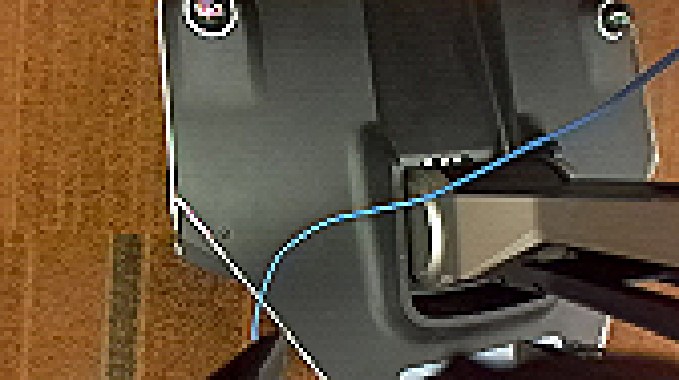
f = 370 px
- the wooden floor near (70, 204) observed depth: 606 millimetres
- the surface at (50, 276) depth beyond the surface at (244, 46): 214 millimetres
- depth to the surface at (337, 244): 380 millimetres
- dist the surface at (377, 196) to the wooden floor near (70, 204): 535 millimetres
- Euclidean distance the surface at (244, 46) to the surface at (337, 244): 232 millimetres
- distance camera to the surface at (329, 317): 376 millimetres
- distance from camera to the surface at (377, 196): 380 millimetres
